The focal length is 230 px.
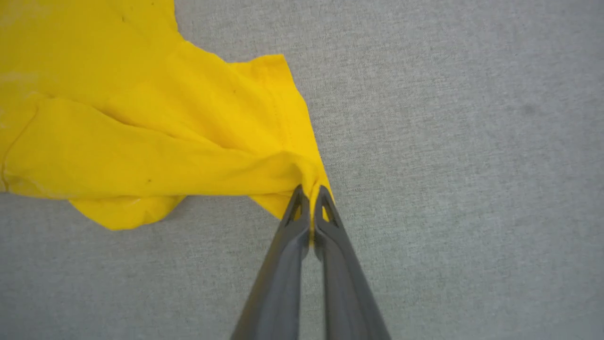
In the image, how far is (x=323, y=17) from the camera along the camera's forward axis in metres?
0.15

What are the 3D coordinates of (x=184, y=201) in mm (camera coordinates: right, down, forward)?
(-71, 19, 140)

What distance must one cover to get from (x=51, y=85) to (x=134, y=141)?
0.278ft

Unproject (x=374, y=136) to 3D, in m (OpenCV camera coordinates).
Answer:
(0.043, -0.019, 0.137)

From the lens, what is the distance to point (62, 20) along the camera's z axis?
0.15 meters

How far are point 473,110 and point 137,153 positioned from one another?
20.1cm

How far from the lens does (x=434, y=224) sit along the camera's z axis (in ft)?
0.45

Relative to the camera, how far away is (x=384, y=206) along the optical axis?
136 millimetres

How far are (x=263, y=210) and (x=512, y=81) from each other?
17.3 centimetres

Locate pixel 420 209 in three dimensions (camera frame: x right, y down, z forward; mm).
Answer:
(69, 23, 136)

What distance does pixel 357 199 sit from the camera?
136 mm

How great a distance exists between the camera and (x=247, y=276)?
134mm

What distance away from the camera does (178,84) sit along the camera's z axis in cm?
14.0

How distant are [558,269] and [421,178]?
99mm

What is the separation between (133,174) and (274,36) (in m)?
0.12

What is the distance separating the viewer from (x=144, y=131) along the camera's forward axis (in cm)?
13.2

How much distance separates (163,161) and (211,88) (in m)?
0.05

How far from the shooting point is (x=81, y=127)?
0.450ft
